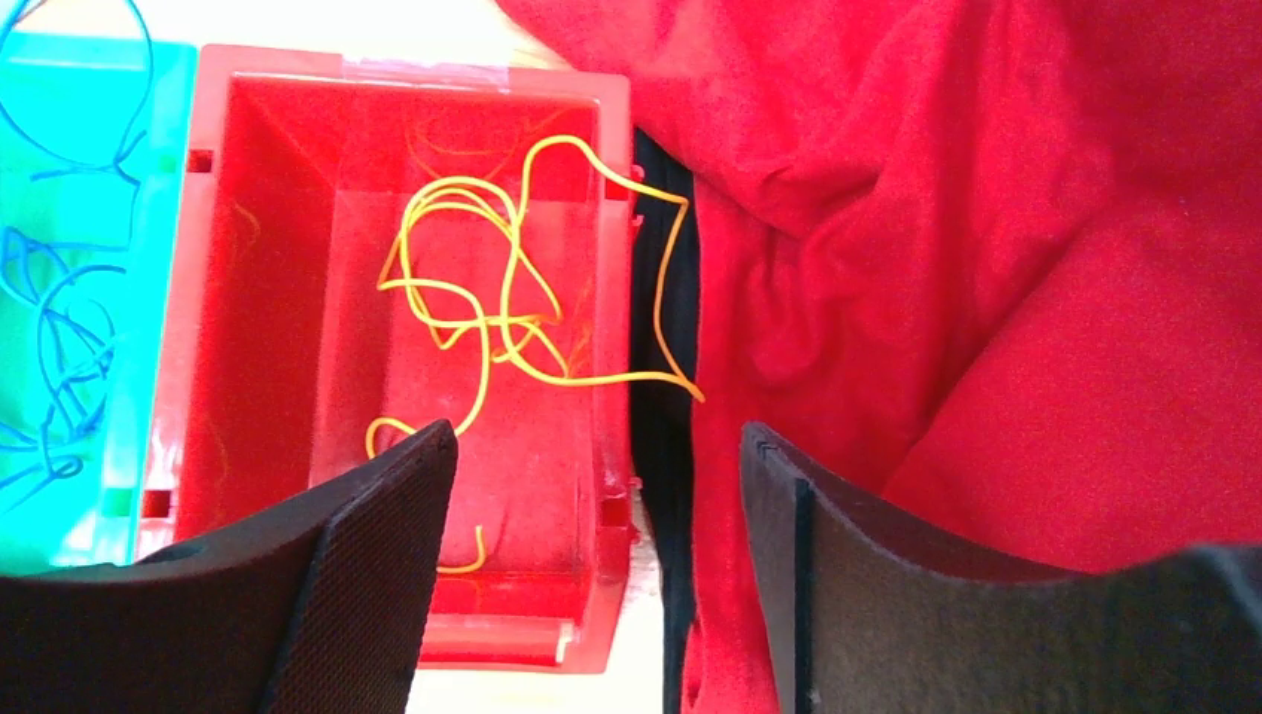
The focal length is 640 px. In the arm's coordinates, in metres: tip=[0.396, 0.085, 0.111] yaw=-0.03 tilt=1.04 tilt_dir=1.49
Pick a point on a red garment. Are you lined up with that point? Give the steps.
Red garment: pixel (975, 164)
Going straight down, the gripper lands at: (596, 440)
Error right in the picture: about 0.134 m
Error up in the picture: about 0.099 m
Picture right, in the arm's axes = (cos(yaw), sin(yaw)) = (cos(-0.03), sin(-0.03)) = (1.000, -0.030)
Picture up, in the arm's axes = (-sin(yaw), cos(yaw)) = (0.030, 1.000)
Move = error right * picture right + error up * picture up = 0.134 * (1.000, -0.030) + 0.099 * (0.030, 1.000) = (0.137, 0.095) m
Goal = tip + move = (0.396, 0.085) + (0.137, 0.095) = (0.533, 0.180) m
Length of the move = sqrt(0.137^2 + 0.095^2) = 0.167 m
Lined up (within 0.02 m)? 0.167 >= 0.02, so no
